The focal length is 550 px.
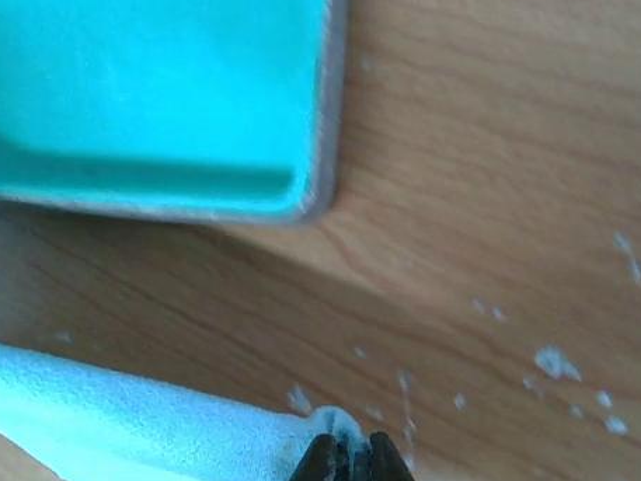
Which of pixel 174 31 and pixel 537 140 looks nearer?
pixel 537 140

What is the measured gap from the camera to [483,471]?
112 millimetres

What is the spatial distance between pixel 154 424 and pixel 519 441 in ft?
0.242

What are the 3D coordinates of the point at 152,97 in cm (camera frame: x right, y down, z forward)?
(-4.1, -3.5, 13.7)

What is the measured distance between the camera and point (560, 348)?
10.9 cm

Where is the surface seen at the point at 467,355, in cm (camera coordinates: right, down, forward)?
(3.1, 2.4, 11.4)

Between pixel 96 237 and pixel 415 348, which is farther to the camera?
pixel 96 237

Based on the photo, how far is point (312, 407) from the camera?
124 millimetres

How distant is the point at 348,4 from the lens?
12.5cm

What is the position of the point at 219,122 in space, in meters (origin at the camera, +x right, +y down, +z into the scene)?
(-0.023, -0.027, 0.130)

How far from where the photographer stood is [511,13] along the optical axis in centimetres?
11.5

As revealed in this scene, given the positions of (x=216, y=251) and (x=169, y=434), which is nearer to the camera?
(x=169, y=434)

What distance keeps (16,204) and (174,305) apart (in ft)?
0.183

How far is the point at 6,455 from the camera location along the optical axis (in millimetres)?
149

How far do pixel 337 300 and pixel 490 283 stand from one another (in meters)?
0.034

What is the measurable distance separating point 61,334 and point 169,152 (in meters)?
0.057

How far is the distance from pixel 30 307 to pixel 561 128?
139 mm

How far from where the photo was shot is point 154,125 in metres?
0.136

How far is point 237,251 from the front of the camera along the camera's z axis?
0.131 m

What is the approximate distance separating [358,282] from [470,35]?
2.28 inches

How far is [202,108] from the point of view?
132 millimetres
